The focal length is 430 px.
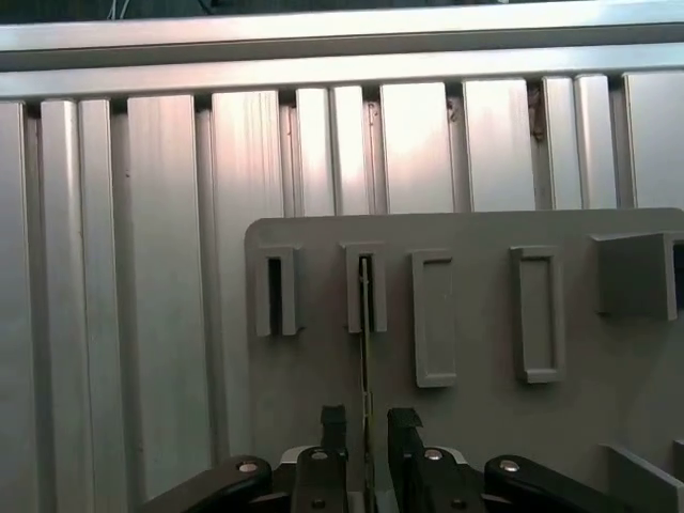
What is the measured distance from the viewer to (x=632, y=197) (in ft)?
0.662

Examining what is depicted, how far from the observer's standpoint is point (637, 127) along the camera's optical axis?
0.665 feet

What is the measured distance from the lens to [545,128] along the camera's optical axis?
0.204m

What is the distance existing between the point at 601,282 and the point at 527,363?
5.1 centimetres

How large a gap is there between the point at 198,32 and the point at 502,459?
21.3 centimetres

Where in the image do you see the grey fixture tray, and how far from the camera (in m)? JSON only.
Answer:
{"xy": [481, 429], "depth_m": 0.189}

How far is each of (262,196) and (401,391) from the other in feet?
0.357

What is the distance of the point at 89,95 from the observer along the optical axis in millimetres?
198

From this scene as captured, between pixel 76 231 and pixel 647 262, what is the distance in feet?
0.802

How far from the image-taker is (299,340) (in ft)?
0.618

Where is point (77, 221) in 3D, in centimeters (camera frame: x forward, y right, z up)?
(19.6, -12.3, 1.9)

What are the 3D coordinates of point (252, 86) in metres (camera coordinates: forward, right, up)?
(0.199, -0.041, 0.084)

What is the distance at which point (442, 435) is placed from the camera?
18.8 cm

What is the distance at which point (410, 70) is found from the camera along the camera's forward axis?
200 mm

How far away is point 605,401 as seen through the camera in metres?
0.190
